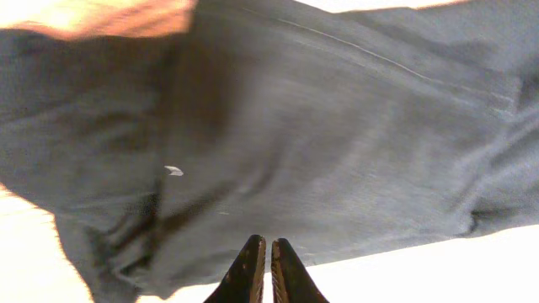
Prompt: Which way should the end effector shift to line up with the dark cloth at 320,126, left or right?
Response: Right.

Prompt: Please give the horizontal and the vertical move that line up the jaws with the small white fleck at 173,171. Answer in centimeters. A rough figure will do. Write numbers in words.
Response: Left by five centimetres, then up by zero centimetres.

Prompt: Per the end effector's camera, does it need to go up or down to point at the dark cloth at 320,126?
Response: Up.

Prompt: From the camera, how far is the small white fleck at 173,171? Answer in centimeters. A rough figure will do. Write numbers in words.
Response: Fourteen centimetres.

